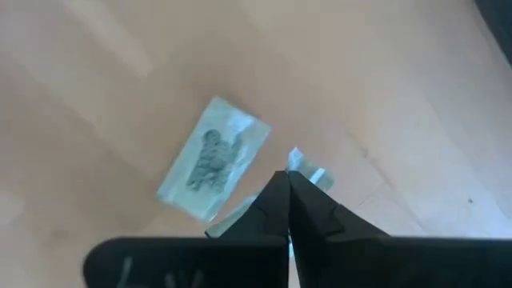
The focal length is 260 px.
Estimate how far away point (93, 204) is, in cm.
13.0
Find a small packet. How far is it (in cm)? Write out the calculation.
Position in the image: (228, 136)
Opposite edges: (185, 209), (243, 111)
Size in pixels = √((243 - 185)² + (209 - 111)²) = 114 px
True size ≈ 6.0 cm
Distance from the camera = focal length · true size / size in pixels = 260 · 6.0 / 114 = 13.7 cm
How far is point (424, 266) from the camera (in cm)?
3.5
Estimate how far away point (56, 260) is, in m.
0.132
